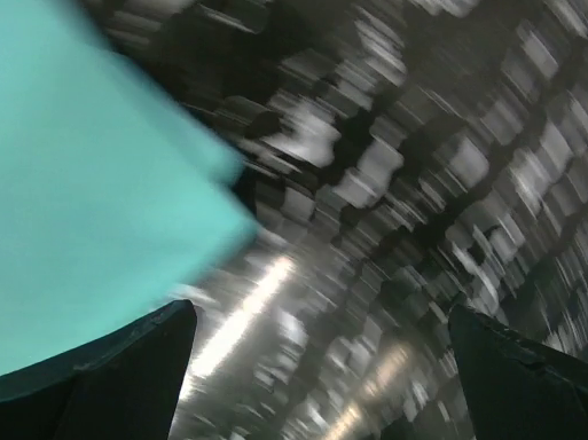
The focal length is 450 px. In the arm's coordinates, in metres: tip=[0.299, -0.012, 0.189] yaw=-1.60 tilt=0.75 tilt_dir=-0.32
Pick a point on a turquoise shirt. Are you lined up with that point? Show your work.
Turquoise shirt: at (62, 188)
Going straight down, the gripper lands at: (259, 248)
Gap right in the image ~ -0.119 m
Gap up in the image ~ 0.043 m
Image right, in the arm's axes = (cos(yaw), sin(yaw)) = (cos(-1.60), sin(-1.60)) = (-0.029, -1.000)
Image up, in the arm's axes = (-sin(yaw), cos(yaw)) = (1.000, -0.029)
Move = gap right * image right + gap up * image up = -0.119 * (-0.029, -1.000) + 0.043 * (1.000, -0.029) = (0.046, 0.118) m
New position = tip + move = (0.299, -0.012) + (0.046, 0.118) = (0.345, 0.106) m
Length of the move = sqrt(0.046**2 + 0.118**2) = 0.127 m
Lined up (within 0.02 m)? 0.127 >= 0.02, so no
